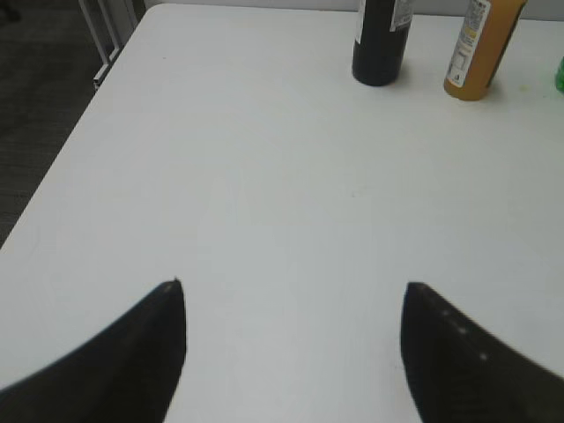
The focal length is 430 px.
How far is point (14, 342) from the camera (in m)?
0.33
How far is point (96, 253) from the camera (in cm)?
37.9
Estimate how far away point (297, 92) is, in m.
0.53
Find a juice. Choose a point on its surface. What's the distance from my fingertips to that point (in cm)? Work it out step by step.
Where the fingertips would meet: at (291, 325), depth ~ 12.0 cm
Juice: at (479, 54), depth ~ 46.8 cm
Forward = object depth - fingertip depth = 46.8 - 12.0 = 34.8 cm
Right of the fingertips ~ 20.9 cm
Down from the fingertips ~ -18.8 cm
Total distance = sqrt(forward**2 + right**2 + down**2) = sqrt(34.8**2 + 20.9**2 + (-18.8)**2) = 44.7 cm
